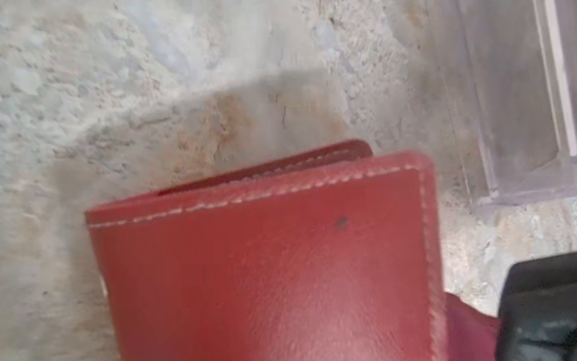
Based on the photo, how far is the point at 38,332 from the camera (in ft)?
0.309

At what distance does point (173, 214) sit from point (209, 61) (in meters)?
0.042

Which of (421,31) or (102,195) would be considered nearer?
(102,195)

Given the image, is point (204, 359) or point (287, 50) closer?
point (204, 359)

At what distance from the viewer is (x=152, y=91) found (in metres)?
0.111

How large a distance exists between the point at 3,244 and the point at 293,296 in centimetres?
6.1

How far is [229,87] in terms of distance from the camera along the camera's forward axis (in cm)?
12.1

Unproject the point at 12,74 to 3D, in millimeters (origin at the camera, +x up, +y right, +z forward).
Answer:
(20, -56, 96)

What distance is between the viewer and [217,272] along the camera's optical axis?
9.7cm

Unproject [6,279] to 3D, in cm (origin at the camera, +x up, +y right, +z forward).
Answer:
(-1.9, -5.8, 9.2)

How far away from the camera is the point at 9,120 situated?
95 millimetres

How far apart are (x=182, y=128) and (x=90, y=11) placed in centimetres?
3.0

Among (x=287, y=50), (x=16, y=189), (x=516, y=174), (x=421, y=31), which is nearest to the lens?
(x=16, y=189)

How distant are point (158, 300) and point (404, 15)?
0.377 ft

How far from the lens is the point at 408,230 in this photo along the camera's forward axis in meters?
0.109

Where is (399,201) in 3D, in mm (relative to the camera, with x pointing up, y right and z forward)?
(-5, 26, 108)

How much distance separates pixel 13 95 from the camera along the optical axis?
9.6 cm

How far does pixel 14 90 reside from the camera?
9.6 centimetres

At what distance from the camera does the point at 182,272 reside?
3.75 inches

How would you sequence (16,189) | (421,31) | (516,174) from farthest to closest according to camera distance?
(516,174)
(421,31)
(16,189)

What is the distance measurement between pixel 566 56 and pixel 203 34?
0.133 m

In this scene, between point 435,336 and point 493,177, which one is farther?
point 493,177
